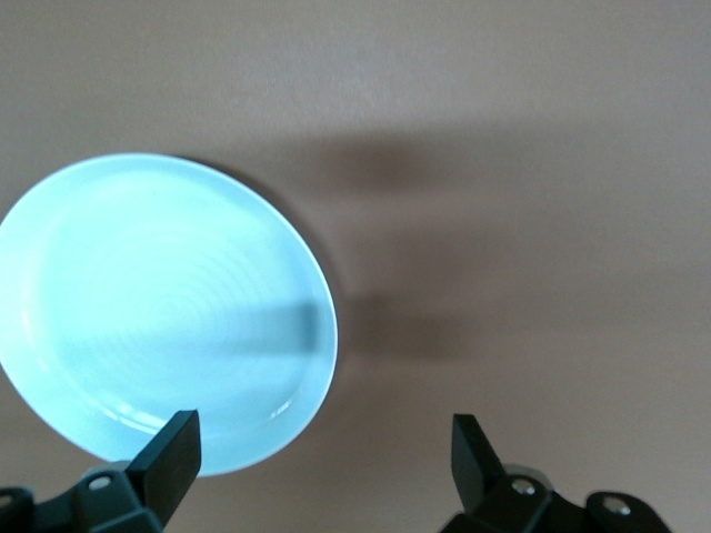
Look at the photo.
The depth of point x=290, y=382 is 24.9 cm.
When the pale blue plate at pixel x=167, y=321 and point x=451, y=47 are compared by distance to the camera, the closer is point x=451, y=47.
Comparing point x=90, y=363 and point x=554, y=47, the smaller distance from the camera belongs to point x=554, y=47.
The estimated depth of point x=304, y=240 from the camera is 22.9 cm.
